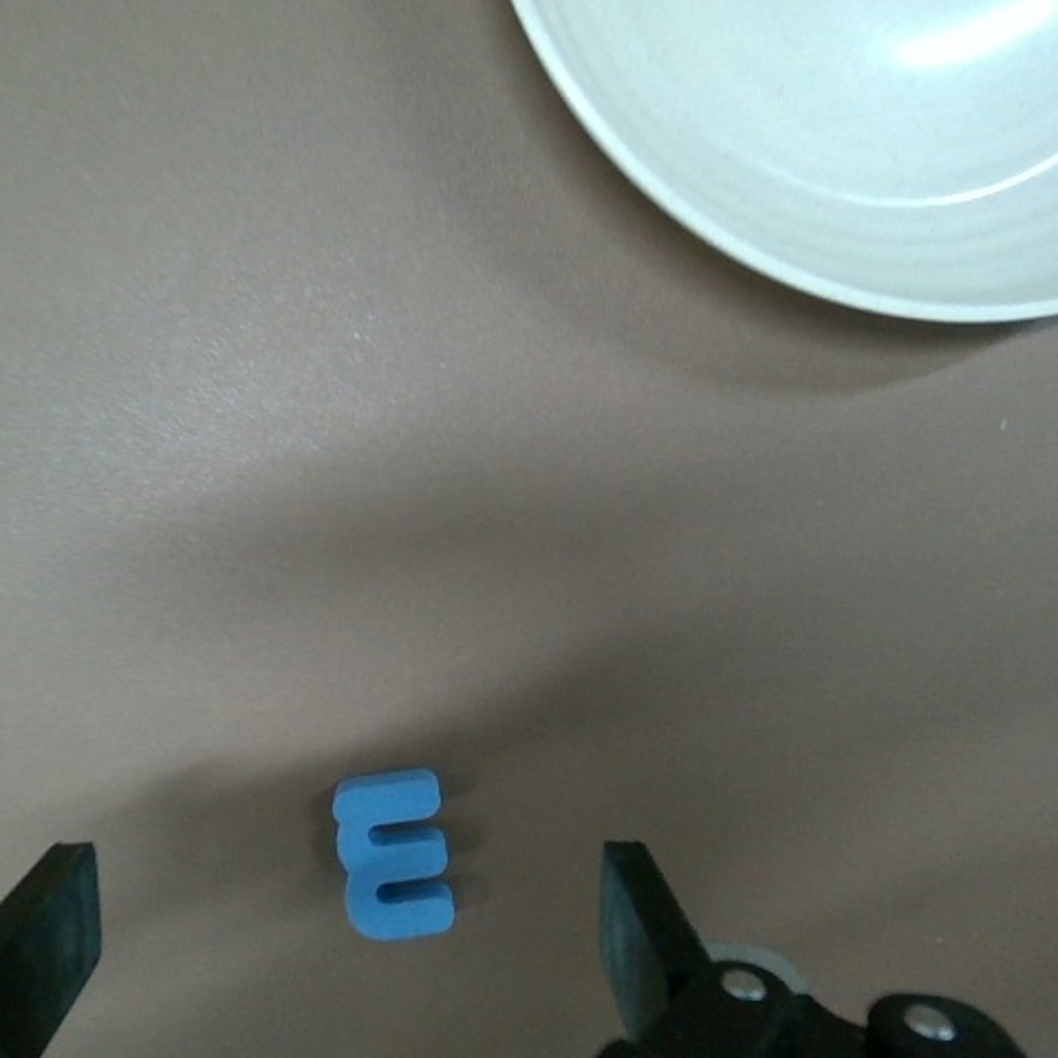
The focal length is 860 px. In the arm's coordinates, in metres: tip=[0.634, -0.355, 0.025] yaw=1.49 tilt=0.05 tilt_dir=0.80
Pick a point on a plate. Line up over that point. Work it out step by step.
Plate: at (895, 155)
Where the gripper would land: (355, 799)
Error right in the image ≈ 0.129 m
Error up in the image ≈ 0.144 m
Image right, in the arm's axes = (cos(yaw), sin(yaw)) = (cos(1.49), sin(1.49)) = (0.081, 0.997)
Image up, in the arm's axes = (-sin(yaw), cos(yaw)) = (-0.997, 0.081)
Move = error right · image right + error up · image up = 0.129 · (0.081, 0.997) + 0.144 · (-0.997, 0.081) = (-0.133, 0.140) m
Target = tip + move = (0.634, -0.355) + (-0.133, 0.140) = (0.501, -0.215) m
Length of the move = √((-0.133)² + 0.140²) = 0.193 m
Already lined up (within 0.02 m)? 0.193 ≥ 0.02, so no
